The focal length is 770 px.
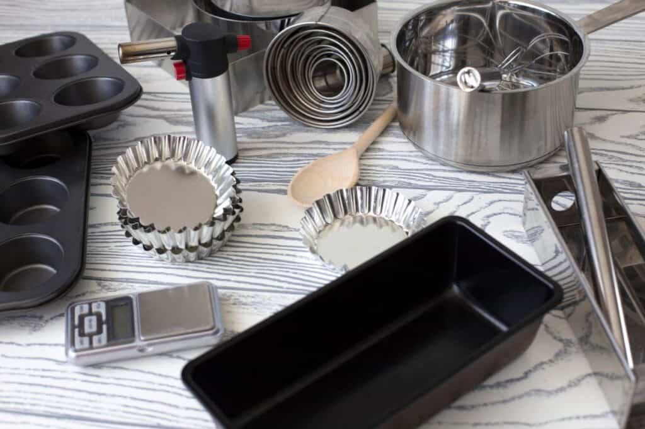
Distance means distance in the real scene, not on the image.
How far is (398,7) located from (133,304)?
70cm

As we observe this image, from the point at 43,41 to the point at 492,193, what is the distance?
582 mm

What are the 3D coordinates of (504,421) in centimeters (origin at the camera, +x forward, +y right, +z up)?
(60, 14, -16)

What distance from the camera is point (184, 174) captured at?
809 mm

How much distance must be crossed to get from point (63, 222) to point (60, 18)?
528 mm

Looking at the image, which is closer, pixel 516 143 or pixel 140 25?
pixel 516 143

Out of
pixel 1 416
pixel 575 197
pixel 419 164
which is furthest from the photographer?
pixel 419 164

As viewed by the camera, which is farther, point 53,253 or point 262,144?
point 262,144

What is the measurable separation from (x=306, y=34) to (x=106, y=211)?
0.96 ft

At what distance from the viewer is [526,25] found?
0.87m

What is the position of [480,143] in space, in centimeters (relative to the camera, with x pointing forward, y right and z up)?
(79, 16, 7)

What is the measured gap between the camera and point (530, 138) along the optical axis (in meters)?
0.78

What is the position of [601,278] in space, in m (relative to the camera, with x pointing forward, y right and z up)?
(0.62, 0.22, -0.05)

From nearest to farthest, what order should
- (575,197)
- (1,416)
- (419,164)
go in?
(1,416)
(575,197)
(419,164)

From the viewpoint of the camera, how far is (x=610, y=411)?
60cm

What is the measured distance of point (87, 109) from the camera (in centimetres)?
83

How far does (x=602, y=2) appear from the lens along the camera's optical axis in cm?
116

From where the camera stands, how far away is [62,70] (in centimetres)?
94

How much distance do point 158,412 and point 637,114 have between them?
0.65 m

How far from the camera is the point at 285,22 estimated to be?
92 cm

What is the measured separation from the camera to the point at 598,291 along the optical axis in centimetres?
63

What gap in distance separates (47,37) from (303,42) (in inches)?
13.4

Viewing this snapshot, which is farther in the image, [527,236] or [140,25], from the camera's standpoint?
[140,25]
